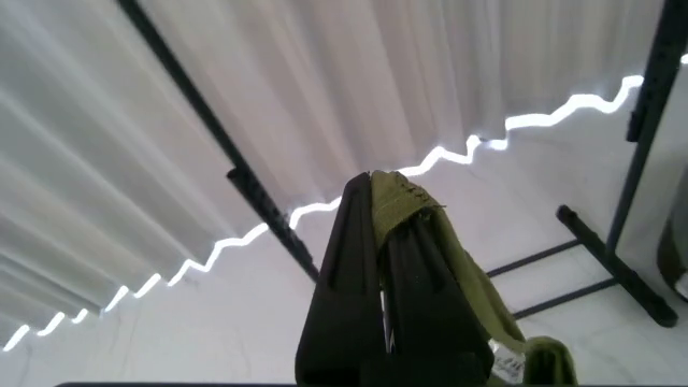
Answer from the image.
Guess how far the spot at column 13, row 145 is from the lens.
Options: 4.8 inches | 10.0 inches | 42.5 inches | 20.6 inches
42.5 inches
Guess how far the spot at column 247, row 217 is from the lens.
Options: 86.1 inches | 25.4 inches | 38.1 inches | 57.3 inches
57.3 inches
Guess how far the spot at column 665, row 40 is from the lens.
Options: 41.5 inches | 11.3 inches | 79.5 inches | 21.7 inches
21.7 inches
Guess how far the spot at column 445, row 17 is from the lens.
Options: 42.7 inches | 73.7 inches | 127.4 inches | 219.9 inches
42.7 inches
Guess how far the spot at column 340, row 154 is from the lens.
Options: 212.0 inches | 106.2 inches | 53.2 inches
53.2 inches
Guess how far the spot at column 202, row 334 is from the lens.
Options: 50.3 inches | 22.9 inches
50.3 inches
